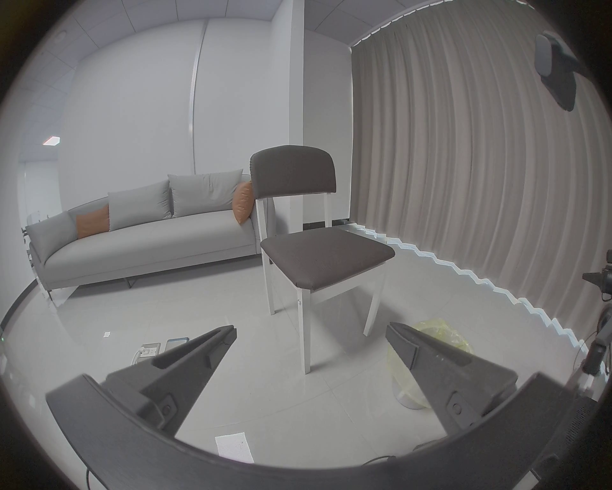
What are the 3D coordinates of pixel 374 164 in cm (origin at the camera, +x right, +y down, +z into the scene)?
(84.5, -102.5, 186.1)

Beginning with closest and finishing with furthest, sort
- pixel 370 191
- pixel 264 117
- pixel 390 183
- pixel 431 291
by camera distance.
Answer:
1. pixel 431 291
2. pixel 264 117
3. pixel 390 183
4. pixel 370 191

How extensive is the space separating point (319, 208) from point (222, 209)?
1.266m

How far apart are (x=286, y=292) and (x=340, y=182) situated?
1.797 meters

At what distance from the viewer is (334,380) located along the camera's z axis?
0.506 m

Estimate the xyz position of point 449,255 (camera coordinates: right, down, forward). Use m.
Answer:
(1.347, 0.090, 1.253)

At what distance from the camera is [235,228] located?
108.5 centimetres

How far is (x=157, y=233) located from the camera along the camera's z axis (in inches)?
35.65

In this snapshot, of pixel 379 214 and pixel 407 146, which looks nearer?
pixel 407 146

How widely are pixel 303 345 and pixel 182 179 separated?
1.606 meters

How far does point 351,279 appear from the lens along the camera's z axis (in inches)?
18.34

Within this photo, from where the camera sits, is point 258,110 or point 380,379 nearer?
point 380,379

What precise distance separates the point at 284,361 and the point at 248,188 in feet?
3.265

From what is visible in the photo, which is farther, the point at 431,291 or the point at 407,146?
the point at 407,146

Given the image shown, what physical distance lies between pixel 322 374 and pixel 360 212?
2110 millimetres

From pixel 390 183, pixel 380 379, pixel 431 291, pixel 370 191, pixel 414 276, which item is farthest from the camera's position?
pixel 370 191

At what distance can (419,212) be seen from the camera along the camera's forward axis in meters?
1.514

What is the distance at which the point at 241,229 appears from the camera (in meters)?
1.104

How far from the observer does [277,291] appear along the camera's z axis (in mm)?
1020

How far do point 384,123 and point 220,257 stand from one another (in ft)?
7.234

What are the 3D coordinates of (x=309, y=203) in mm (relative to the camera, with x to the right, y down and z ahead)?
(34, -553, 2137)

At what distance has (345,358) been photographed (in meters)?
0.595

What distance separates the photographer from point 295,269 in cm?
41.8
